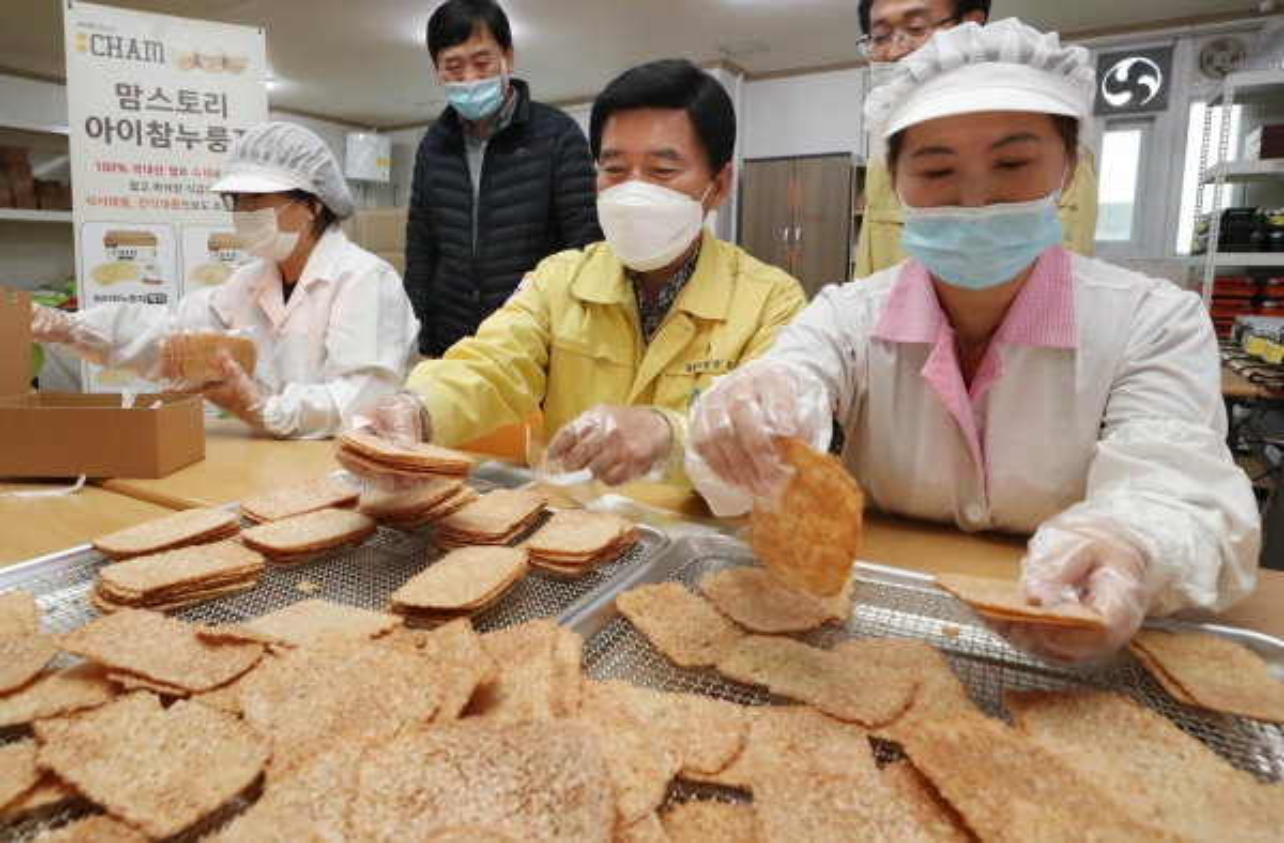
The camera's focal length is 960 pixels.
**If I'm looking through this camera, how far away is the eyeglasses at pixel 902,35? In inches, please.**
approx. 58.3 in

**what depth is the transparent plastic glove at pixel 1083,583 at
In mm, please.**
approx. 736 mm

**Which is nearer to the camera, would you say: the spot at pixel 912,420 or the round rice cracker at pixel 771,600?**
the round rice cracker at pixel 771,600

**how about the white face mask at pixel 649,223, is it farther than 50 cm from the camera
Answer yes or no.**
yes

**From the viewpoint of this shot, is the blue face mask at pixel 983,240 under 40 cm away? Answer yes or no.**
no

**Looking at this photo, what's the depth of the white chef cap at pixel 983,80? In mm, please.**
approx. 860 mm

